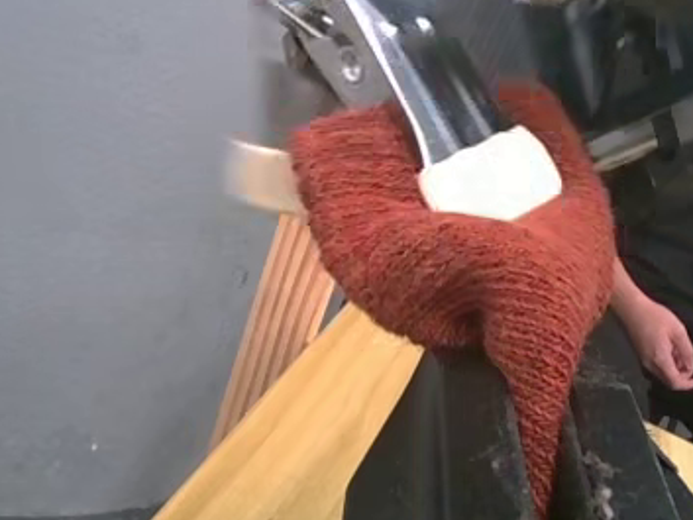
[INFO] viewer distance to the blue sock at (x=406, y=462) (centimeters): not in frame
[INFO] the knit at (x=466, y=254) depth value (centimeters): 7
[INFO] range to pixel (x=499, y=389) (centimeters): 7
